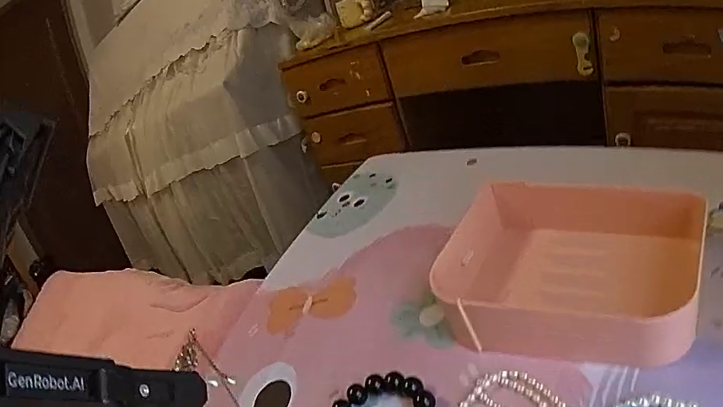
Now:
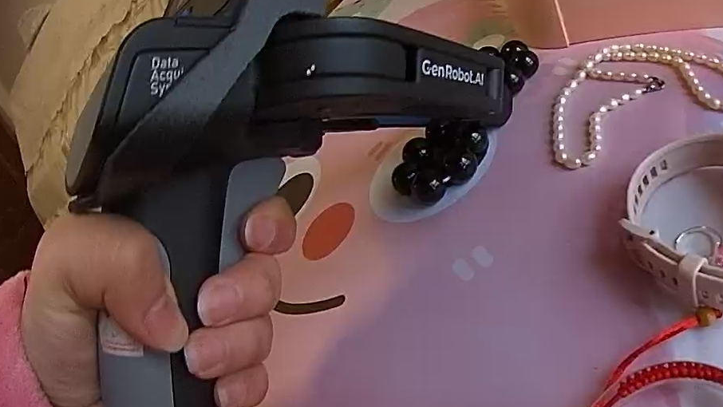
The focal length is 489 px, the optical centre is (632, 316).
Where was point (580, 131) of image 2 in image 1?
out of view
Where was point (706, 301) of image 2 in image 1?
out of view
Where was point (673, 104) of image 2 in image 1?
out of view
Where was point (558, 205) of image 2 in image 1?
out of view
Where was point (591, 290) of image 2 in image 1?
out of view
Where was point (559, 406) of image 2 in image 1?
out of view
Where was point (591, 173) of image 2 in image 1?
out of view
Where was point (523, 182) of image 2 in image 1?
out of view
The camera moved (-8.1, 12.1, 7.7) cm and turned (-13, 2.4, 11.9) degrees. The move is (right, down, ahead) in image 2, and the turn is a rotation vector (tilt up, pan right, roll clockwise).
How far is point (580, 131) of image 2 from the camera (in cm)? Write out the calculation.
In image 1: out of view, so can't triangulate
Depth by eye ≈ 20.0 cm
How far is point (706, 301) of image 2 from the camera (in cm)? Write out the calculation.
In image 1: out of view, so can't triangulate
Depth by eye ≈ 14.1 cm
